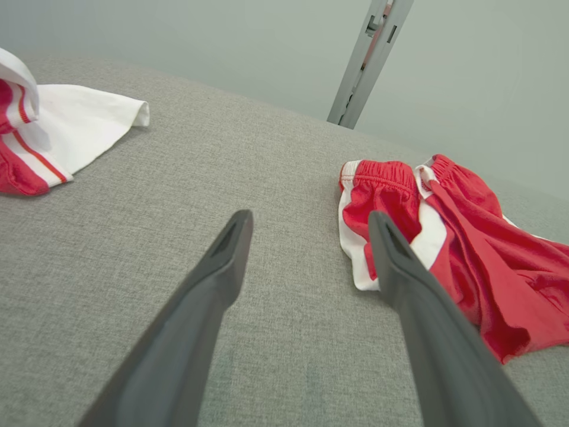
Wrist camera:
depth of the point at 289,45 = 0.61 m
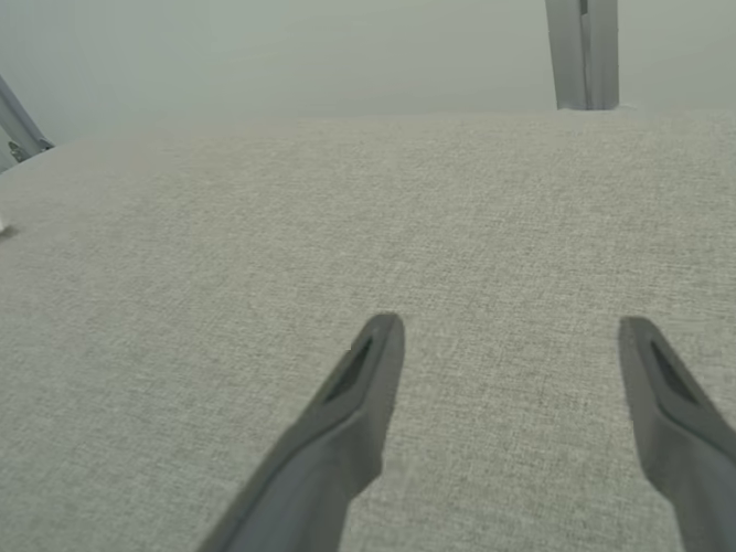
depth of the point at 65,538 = 0.20 m
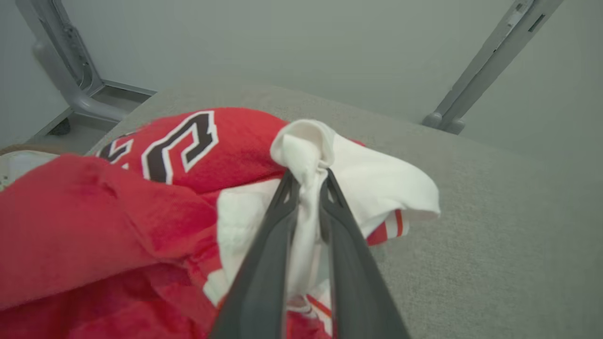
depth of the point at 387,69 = 0.52 m
